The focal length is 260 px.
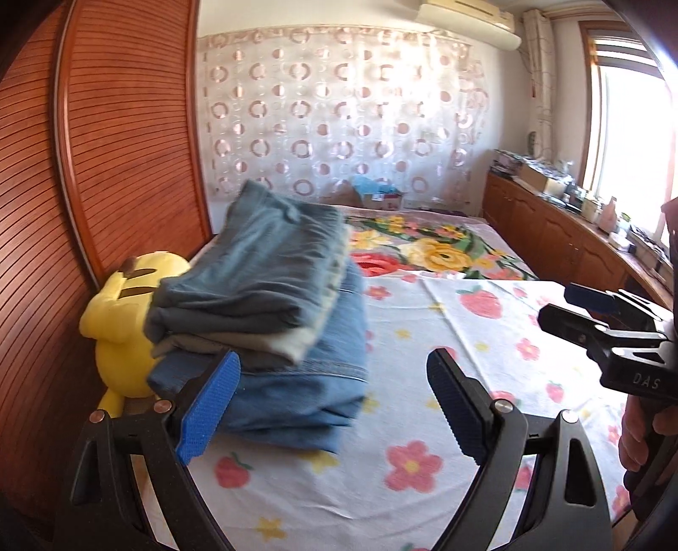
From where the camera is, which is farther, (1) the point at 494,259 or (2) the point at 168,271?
(1) the point at 494,259

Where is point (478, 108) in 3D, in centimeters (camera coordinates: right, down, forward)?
(113.9, -138.0, 146.1)

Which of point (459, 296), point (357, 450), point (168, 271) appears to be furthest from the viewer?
point (168, 271)

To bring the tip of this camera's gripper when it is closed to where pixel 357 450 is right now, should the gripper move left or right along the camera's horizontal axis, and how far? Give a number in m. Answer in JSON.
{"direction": "right", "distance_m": 0.021}

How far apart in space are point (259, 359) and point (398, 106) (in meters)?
2.00

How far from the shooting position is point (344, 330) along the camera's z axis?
19.5cm

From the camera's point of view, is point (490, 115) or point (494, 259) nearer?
point (494, 259)

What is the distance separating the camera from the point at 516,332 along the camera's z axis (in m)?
0.30

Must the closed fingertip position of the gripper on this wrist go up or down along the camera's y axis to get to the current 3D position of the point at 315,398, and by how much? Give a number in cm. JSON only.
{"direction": "down", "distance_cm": 3.6}

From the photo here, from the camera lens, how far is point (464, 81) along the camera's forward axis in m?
1.35

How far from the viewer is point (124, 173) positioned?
1.716 ft

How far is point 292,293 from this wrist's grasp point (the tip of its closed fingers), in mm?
52

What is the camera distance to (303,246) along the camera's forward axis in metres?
0.24

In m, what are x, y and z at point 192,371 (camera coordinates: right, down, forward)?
(-0.093, 0.057, 0.150)

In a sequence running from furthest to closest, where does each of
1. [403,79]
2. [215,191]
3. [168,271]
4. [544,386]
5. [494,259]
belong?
1. [215,191]
2. [403,79]
3. [494,259]
4. [168,271]
5. [544,386]

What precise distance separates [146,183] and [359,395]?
870mm

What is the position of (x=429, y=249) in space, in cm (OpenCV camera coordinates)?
(41.3, -15.2, 105.6)

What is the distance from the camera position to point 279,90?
1455mm

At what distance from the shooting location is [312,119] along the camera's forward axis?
1.60 meters

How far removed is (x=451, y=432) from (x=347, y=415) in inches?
4.25

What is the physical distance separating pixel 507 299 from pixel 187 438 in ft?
1.44

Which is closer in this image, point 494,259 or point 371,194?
point 494,259

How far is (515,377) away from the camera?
238 millimetres

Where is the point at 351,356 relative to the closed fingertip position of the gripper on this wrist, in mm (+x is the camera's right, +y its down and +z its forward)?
(14, 16, 52)

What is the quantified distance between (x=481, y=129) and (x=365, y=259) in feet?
5.46

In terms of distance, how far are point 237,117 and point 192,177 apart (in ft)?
3.30

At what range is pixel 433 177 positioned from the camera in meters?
1.82
